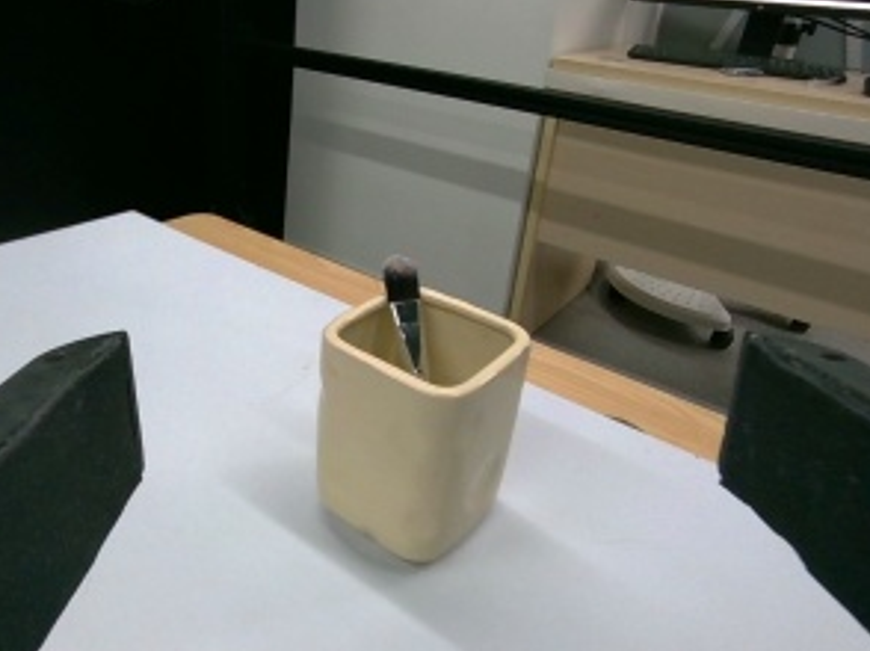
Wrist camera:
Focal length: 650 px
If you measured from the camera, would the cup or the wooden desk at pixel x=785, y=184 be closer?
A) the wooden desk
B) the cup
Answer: B) the cup
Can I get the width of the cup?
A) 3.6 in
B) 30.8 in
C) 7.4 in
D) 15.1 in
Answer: A) 3.6 in
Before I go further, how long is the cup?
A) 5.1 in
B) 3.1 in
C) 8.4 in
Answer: A) 5.1 in
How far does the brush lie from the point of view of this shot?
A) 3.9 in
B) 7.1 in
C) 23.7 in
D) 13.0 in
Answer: D) 13.0 in
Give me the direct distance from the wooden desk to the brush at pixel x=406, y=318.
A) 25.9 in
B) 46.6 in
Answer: B) 46.6 in
